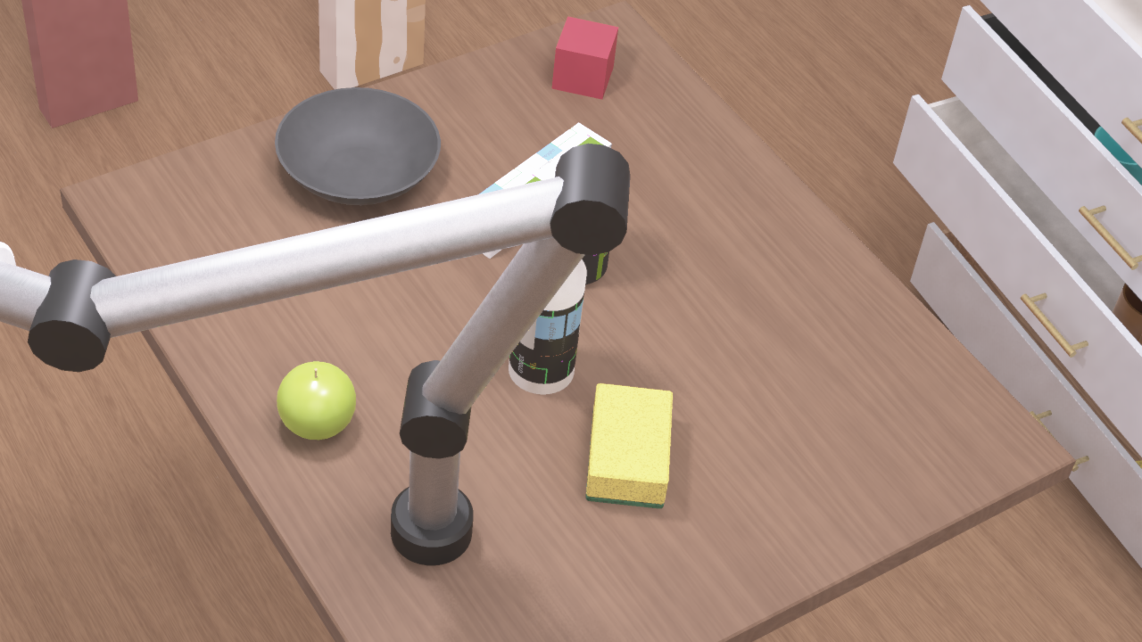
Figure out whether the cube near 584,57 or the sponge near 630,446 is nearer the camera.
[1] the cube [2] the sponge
[2] the sponge
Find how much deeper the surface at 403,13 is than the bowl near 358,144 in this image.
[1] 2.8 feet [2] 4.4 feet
[2] 4.4 feet
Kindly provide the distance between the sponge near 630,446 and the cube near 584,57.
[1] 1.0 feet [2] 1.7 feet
[2] 1.7 feet
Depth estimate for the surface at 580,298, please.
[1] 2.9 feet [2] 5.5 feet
[2] 5.5 feet
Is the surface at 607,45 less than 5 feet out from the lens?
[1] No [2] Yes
[1] No
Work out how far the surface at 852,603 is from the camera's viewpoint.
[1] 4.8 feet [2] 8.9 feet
[2] 8.9 feet
